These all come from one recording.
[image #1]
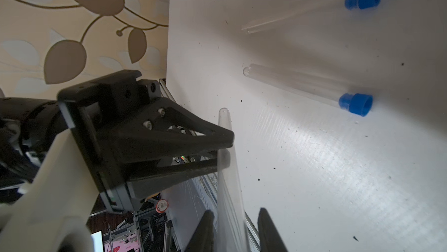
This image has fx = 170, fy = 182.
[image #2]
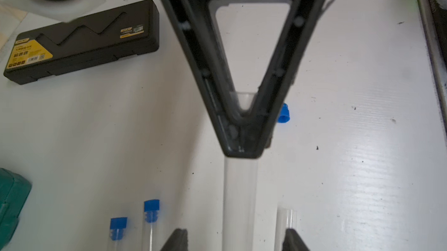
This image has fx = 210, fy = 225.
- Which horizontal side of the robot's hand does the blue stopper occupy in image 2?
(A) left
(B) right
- (A) left
